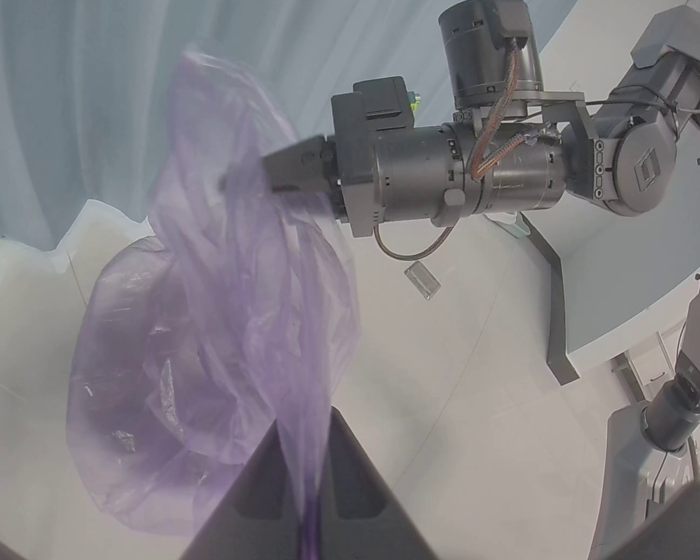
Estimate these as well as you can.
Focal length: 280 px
Going by depth from the camera, is the surface at (x=493, y=397) the nearer one relative to the surface at (x=483, y=270)? Answer: yep
I need to know which of the surface at (x=141, y=183) and the surface at (x=202, y=38) is farther from the camera. Use a full sentence. Answer: Between the surface at (x=141, y=183) and the surface at (x=202, y=38), the more distant from the lens is the surface at (x=141, y=183).
What's the distance from my viewpoint to the surface at (x=411, y=147)? Tell me briefly. Answer: The depth at the surface at (x=411, y=147) is 148mm.
the depth at the surface at (x=47, y=263)? Use a full sentence. Answer: The z-distance from the camera to the surface at (x=47, y=263) is 339mm.
If I'm looking through this camera, how far away is the surface at (x=51, y=237)? Use a full sentence. Answer: The surface at (x=51, y=237) has a depth from the camera of 310mm.
Measure the straight-line distance from the surface at (x=493, y=397) to the surface at (x=47, y=263). Use a full sentence. Answer: The distance from the surface at (x=493, y=397) to the surface at (x=47, y=263) is 1138mm.
How far is the surface at (x=51, y=237) to the surface at (x=202, y=38)? Use a full sentence. Answer: The vector from the surface at (x=51, y=237) to the surface at (x=202, y=38) has a length of 423mm.
How long would a straight line from the surface at (x=141, y=183) to the surface at (x=411, y=147) be? Use a full sentence. Answer: Measured point to point, the surface at (x=141, y=183) and the surface at (x=411, y=147) are 489mm apart.
